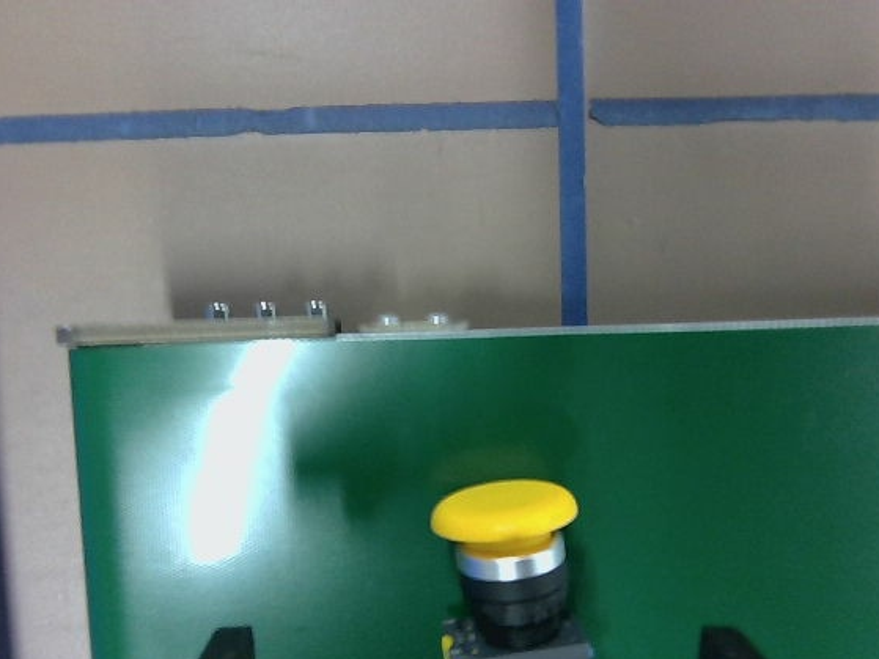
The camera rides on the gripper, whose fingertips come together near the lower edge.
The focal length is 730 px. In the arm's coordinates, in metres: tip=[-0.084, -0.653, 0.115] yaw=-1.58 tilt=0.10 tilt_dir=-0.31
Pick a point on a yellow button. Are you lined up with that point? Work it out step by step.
Yellow button: pixel (508, 518)
Going straight down, the gripper lands at: (466, 577)
Offset right in the image ≈ 0.012 m
Offset up in the image ≈ 0.017 m
Image right, in the arm's axes = (cos(yaw), sin(yaw)) = (cos(-1.58), sin(-1.58)) = (-0.009, -1.000)
Image up, in the arm's axes = (-sin(yaw), cos(yaw)) = (1.000, -0.009)
Move = offset right × image right + offset up × image up = 0.012 × (-0.009, -1.000) + 0.017 × (1.000, -0.009) = (0.017, -0.012) m
New position = tip + move = (-0.084, -0.653) + (0.017, -0.012) = (-0.067, -0.665) m
Distance to move = √(0.017² + (-0.012)²) = 0.021 m
Lined up (within 0.02 m)? 0.021 ≥ 0.02, so no
